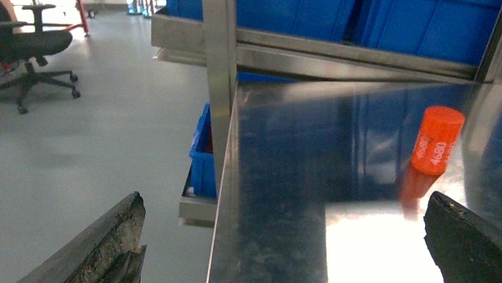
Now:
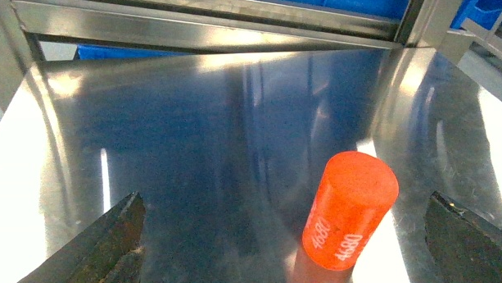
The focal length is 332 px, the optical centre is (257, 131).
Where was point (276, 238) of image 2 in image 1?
[395, 160]
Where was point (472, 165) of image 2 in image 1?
out of view
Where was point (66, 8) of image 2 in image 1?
[260, 51]
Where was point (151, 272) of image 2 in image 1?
[331, 164]
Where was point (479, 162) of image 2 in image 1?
out of view
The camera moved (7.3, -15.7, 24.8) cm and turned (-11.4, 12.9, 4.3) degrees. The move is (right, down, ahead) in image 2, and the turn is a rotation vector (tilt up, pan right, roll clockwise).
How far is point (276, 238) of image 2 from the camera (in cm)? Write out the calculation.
In image 1: (395, 160)
Lens distortion: small
With the camera's turn undone = (395, 160) rotated by (11.4, -12.9, -4.3) degrees = (313, 87)
Shift in y = 87 - 238 = -151 px
Pixels from centre = 87 - 131 = -44 px
Depth = (focal length × move down - pixels from centre × move ahead) / shift = (332 × (-15.7) - (-44) × 24.8) / (-151) = (-5212.4 - (-1091.2)) / (-151) = -4121.2 / (-151) = 27.3 cm
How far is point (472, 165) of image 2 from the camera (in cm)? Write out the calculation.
In image 1: out of view, so can't triangulate
Estimated depth ≈ 37.0 cm
